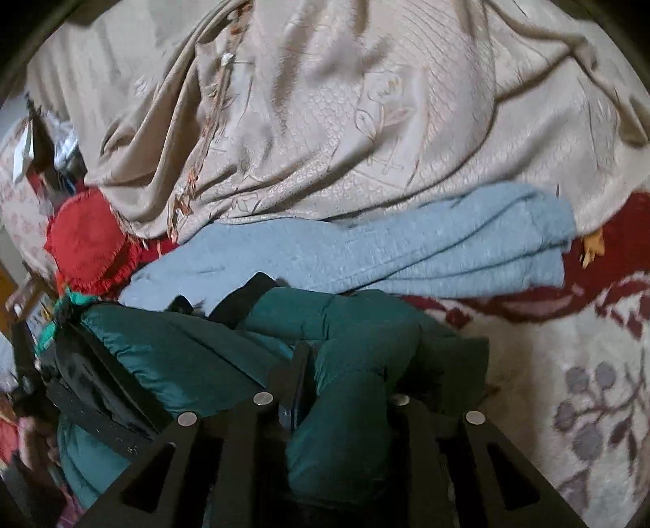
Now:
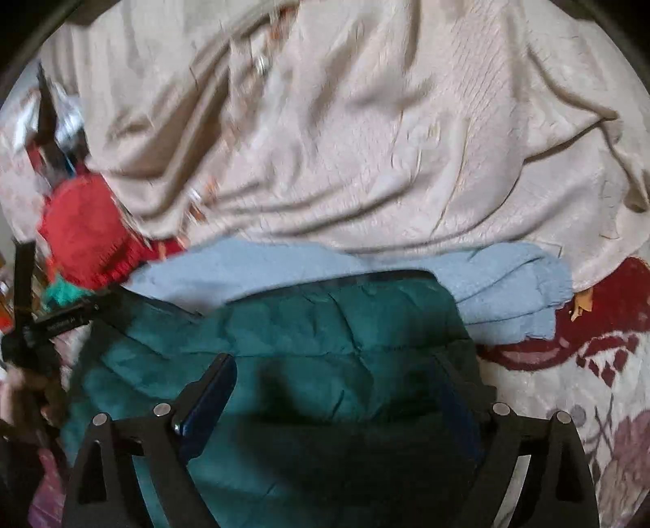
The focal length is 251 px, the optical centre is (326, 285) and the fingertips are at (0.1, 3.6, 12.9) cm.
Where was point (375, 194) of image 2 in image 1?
[342, 155]
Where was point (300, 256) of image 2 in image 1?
[278, 230]
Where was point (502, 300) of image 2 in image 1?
[493, 243]
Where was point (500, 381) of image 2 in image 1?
[502, 337]
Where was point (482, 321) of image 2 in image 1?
[472, 269]
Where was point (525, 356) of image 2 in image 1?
[531, 306]
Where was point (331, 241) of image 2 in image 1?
[307, 210]
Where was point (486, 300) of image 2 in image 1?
[474, 245]
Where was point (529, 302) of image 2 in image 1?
[526, 240]
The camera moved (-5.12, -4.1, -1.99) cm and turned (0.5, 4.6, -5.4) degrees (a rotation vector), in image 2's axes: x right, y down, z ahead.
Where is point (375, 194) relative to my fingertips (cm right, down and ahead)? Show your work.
In image 1: (342, 155)
Lens distortion: noticeable, but triangulation still works here
With the camera's turn undone = (342, 155) rotated by (-0.5, -4.6, 5.4) degrees = (334, 159)
Shift in x = 334 - 375 = -41 px
Pixels from centre = 334 - 326 = 8 px
Depth = (focal length * move right - pixels from centre * move ahead) / shift = (251 * (-5.12) - 8 * (-1.99)) / (-41) = (-1285.12 - (-15.92)) / (-41) = -1269.2 / (-41) = 31.0 cm
Right of the camera ~ 6.4 cm
Down from the camera ~ -11.9 cm
From the fingertips = (right, down, depth) - fingertips = (6.4, -11.9, 31.0) - (0.1, 3.6, 12.9) = (6.3, -15.5, 18.1) cm
Between the fingers? no
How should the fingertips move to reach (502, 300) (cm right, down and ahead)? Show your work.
In image 1: (493, 243)
Lens distortion: too large to triangulate
Depth by eye ~ 22.9 cm
Right of the camera ~ 19.5 cm
Down from the camera ~ 1.7 cm
From the fingertips = (right, down, depth) - fingertips = (19.5, 1.7, 22.9) - (0.1, 3.6, 12.9) = (19.4, -1.9, 10.0) cm
Between the fingers? no
